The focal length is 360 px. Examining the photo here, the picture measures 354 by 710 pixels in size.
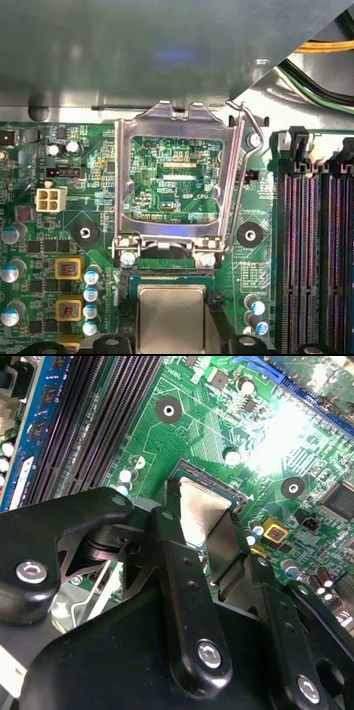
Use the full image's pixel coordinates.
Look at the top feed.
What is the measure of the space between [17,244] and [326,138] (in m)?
0.14

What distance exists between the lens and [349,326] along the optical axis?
16.6cm

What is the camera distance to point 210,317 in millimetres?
148

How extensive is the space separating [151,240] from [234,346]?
60 mm

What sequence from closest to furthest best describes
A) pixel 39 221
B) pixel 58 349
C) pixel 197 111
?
pixel 58 349
pixel 197 111
pixel 39 221

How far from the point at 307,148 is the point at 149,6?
113mm

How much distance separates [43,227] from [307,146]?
122 millimetres

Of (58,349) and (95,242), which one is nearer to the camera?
(58,349)

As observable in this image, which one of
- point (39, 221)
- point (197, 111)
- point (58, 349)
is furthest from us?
point (39, 221)

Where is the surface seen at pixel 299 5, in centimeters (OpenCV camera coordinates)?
(2.2, -3.1, 6.8)

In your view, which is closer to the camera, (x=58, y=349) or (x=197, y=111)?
(x=58, y=349)

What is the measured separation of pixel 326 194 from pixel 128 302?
0.10 m

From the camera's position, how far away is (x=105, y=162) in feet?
0.53

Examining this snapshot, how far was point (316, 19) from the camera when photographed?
0.07 meters

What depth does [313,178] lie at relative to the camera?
16.7 cm

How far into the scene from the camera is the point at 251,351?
4.36 inches

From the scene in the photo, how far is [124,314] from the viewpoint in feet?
0.47

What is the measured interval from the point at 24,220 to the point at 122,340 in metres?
0.08

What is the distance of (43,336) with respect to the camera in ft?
0.52

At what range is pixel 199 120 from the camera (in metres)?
0.14

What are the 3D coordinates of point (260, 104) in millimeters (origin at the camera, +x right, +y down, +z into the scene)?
(40, -35, 179)

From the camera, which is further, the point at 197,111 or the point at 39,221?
the point at 39,221

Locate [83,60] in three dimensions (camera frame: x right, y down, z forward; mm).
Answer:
(-26, -33, 99)
